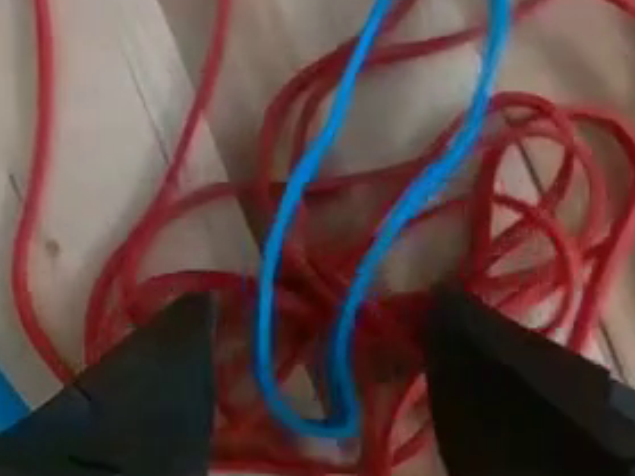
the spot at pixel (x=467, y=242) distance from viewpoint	121 mm
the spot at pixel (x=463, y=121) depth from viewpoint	119 mm
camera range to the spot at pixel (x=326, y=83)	118 mm
